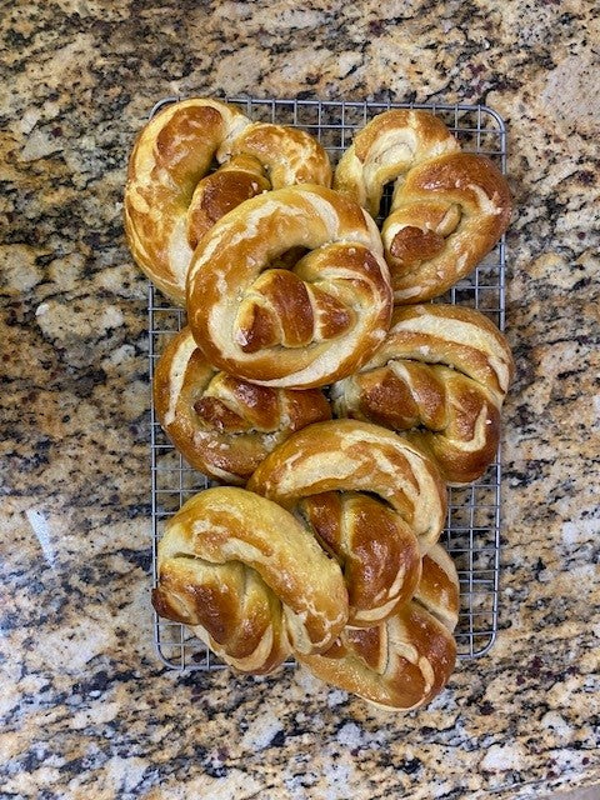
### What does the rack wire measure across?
around 27 centimeters

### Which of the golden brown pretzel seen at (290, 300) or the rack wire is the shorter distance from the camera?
the golden brown pretzel

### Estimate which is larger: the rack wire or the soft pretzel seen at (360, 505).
the rack wire

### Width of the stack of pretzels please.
around 24 centimeters

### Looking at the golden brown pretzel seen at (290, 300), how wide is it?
around 14 centimeters

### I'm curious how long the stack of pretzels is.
around 38 centimeters

